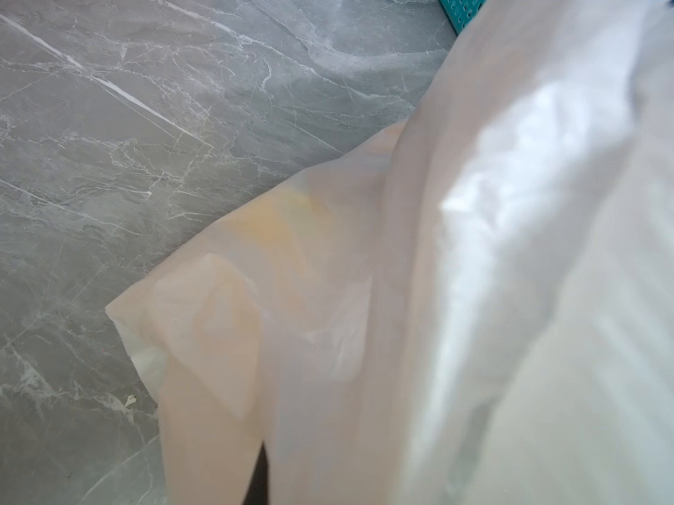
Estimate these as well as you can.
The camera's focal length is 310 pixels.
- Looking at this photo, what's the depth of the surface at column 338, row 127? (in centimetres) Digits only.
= 31.6
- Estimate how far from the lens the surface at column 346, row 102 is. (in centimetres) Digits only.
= 32.8
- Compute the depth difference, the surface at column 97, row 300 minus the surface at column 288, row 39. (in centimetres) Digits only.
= -12.2
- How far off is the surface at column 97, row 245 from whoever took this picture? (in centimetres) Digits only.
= 22.0
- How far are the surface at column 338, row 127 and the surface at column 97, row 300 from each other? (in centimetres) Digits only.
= 26.2
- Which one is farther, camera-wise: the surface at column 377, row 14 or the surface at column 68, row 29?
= surface at column 377, row 14
